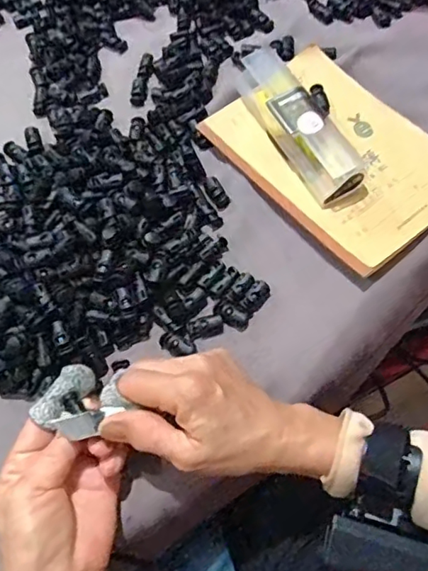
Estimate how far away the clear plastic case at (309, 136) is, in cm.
45.4
